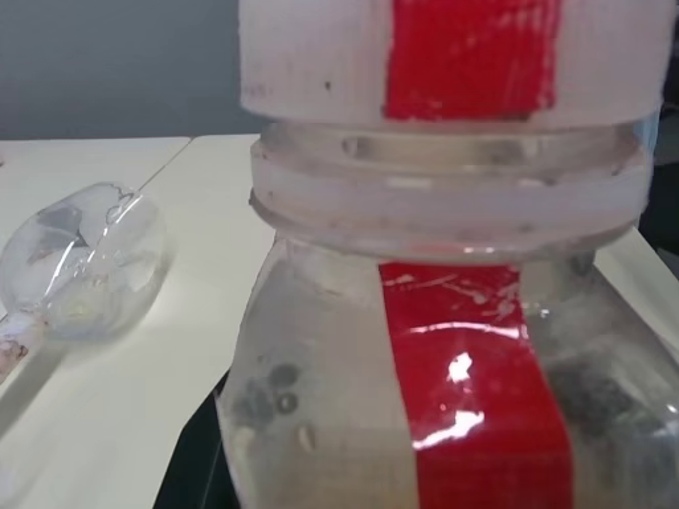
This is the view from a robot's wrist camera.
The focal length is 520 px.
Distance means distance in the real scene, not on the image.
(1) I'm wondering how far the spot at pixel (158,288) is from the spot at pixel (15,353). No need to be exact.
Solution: 101 millimetres
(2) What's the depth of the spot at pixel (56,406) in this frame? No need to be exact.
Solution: 248 millimetres
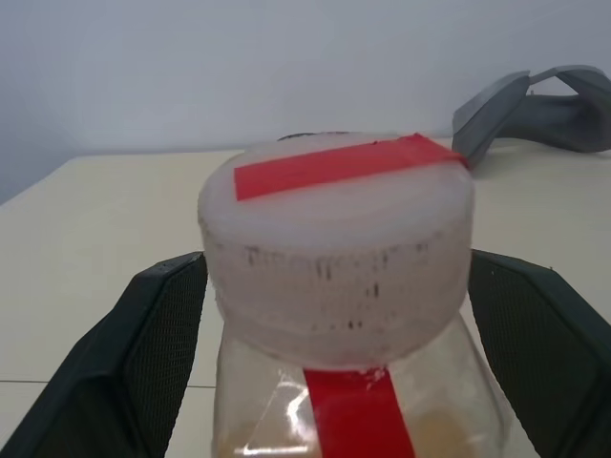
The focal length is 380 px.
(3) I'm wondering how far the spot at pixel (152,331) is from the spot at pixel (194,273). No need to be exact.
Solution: 24 millimetres
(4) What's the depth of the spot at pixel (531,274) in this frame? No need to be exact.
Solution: 74 millimetres
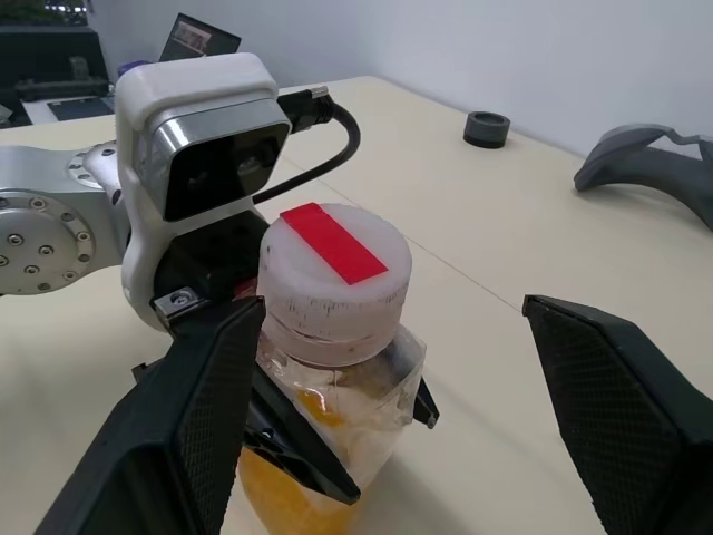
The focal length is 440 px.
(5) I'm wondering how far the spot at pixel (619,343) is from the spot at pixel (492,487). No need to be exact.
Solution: 203 millimetres
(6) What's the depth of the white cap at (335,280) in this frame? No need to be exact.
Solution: 112 millimetres
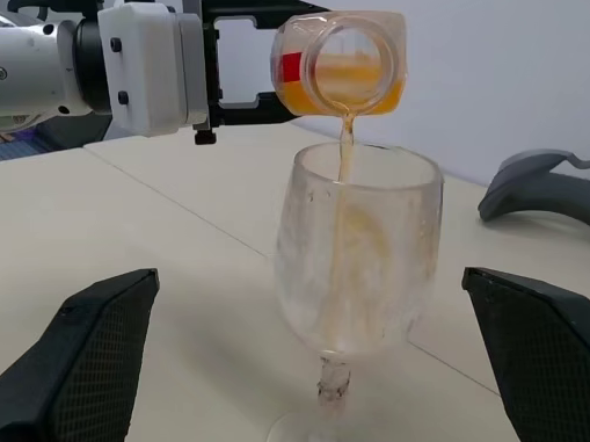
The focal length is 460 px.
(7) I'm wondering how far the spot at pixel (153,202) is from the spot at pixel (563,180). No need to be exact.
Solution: 462 millimetres
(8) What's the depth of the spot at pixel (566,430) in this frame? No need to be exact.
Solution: 70 millimetres
